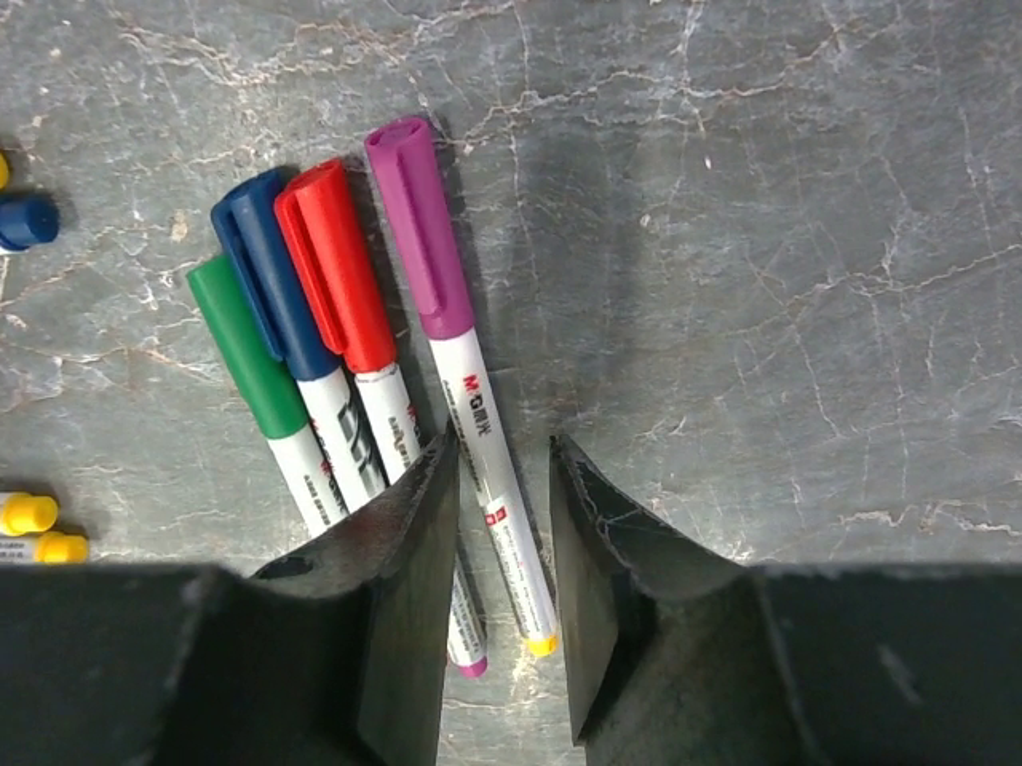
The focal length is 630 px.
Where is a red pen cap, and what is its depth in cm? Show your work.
Position in the image: (316, 219)
Edge pixels: (300, 281), (367, 261)
Size in pixels = √((367 - 300)² + (281 - 261)²) = 70 px
Actual size ≈ 1.4 cm
Depth = focal length × actual size / size in pixels = 630 × 1.4 / 70 = 12.6 cm
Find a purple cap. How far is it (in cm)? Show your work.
Position in the image: (403, 158)
Edge pixels: (394, 121), (444, 339)
Size in pixels = √((444 - 394)² + (339 - 121)²) = 224 px
Actual size ≈ 4.2 cm
Depth = focal length × actual size / size in pixels = 630 × 4.2 / 224 = 11.8 cm
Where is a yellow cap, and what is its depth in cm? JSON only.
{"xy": [75, 549], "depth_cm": 16.3}
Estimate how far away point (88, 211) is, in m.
0.126
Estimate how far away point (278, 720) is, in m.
0.041
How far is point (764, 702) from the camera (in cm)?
3.5
